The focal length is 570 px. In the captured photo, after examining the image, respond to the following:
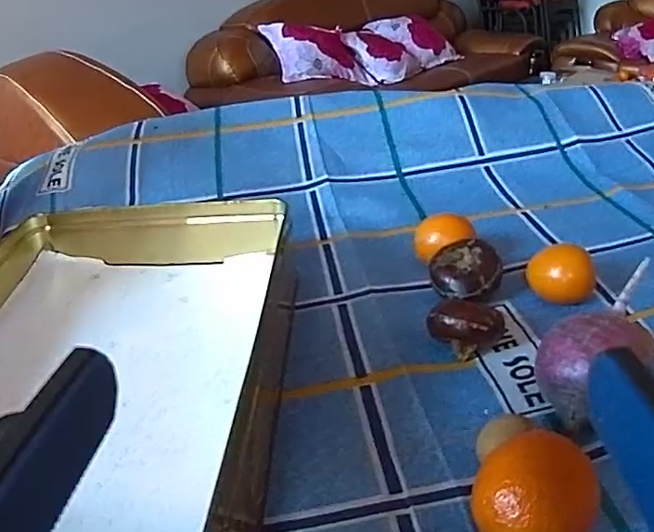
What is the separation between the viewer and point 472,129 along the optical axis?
1.617ft

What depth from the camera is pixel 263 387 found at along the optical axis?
0.771 ft

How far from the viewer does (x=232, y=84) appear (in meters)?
2.521

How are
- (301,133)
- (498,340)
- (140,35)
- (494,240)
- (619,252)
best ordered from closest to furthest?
1. (498,340)
2. (619,252)
3. (494,240)
4. (301,133)
5. (140,35)

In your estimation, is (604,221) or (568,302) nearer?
(568,302)

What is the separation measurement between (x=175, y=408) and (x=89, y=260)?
0.175 metres

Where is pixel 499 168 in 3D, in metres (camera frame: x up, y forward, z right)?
(0.083, 0.475, 0.151)

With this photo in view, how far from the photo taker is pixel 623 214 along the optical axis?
0.395m

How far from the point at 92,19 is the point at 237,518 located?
8.672 feet

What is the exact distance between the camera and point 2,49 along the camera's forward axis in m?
2.035

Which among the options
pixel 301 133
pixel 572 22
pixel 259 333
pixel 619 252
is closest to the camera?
pixel 259 333

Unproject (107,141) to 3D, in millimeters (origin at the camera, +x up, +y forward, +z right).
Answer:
(113, 499, -209)

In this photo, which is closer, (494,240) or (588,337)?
(588,337)

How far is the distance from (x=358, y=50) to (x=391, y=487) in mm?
2645

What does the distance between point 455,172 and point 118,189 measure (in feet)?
0.966

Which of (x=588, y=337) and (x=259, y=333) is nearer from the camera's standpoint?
(x=588, y=337)

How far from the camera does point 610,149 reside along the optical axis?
0.478 m

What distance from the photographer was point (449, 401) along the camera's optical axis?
25.5 cm

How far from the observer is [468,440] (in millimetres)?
232

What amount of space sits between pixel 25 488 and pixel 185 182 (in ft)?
1.387

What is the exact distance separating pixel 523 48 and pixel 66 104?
2879 mm

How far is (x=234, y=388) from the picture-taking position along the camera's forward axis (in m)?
0.273

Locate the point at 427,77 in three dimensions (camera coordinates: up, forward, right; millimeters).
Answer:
(944, 2720, 506)
